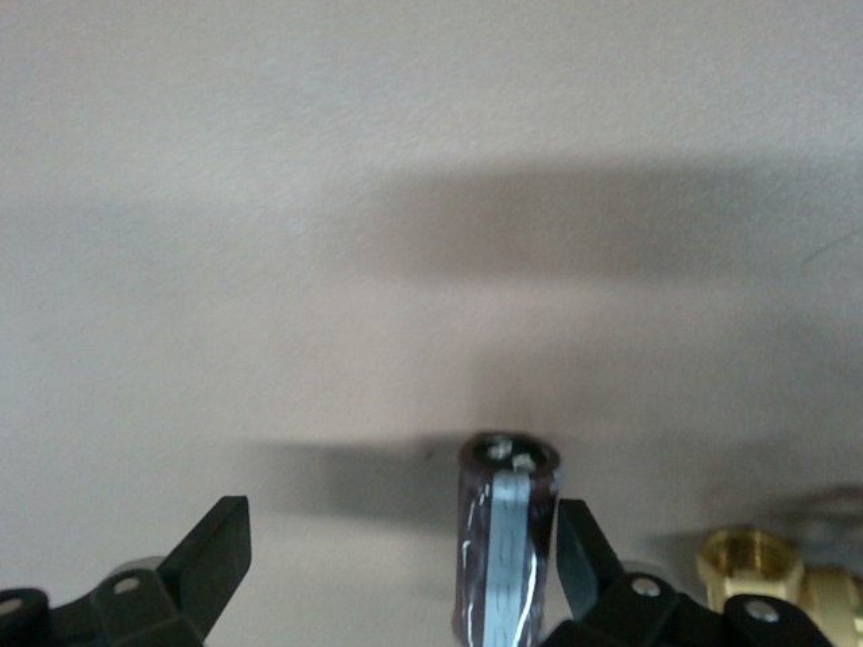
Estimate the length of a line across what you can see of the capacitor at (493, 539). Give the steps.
Actual span ≈ 2.5 cm
Edges: (459, 538), (550, 542)
Span in the image = √((550 - 459)² + (542 - 538)²) = 91 px
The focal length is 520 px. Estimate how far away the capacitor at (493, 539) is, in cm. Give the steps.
Distance from the camera = focal length × actual span / span in the image = 520 × 2.5 / 91 = 14.3 cm
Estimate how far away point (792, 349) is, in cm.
14.7
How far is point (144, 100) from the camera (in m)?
0.15
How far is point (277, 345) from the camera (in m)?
0.17
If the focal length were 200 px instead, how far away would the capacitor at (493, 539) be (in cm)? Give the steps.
Distance from the camera = focal length × actual span / span in the image = 200 × 2.5 / 91 = 5.5 cm
